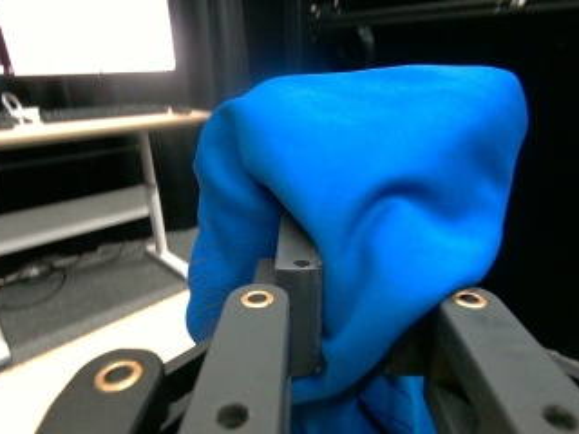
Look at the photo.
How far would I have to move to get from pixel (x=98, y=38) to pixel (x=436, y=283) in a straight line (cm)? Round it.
174
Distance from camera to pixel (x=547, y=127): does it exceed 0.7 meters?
yes
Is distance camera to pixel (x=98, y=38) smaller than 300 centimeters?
yes
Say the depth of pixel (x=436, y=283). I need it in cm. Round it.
7
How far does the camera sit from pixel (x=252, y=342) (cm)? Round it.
6
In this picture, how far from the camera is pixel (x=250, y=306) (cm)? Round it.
7
